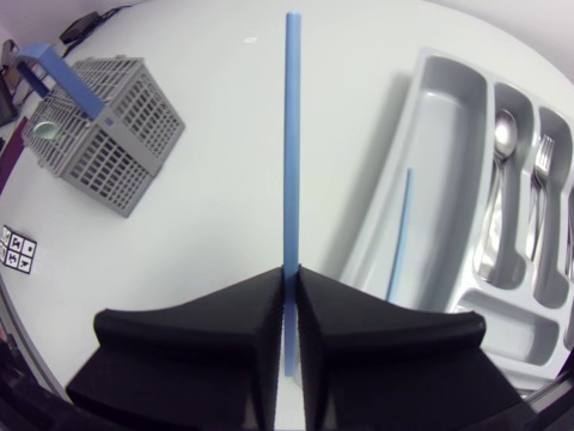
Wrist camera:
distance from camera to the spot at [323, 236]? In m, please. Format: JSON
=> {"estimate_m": 0.246}
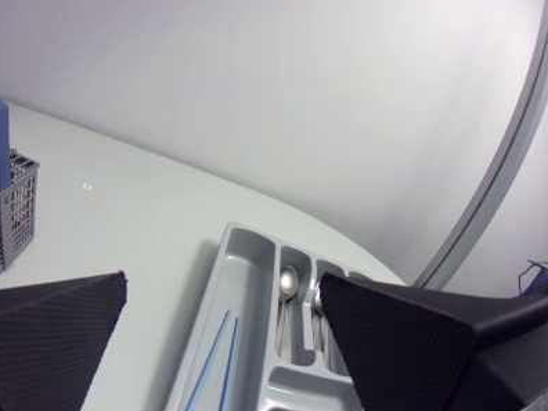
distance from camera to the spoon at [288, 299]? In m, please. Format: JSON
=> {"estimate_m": 0.475}
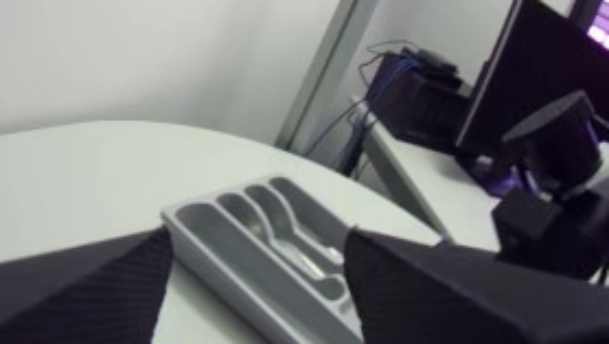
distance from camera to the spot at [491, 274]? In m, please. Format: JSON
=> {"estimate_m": 0.071}
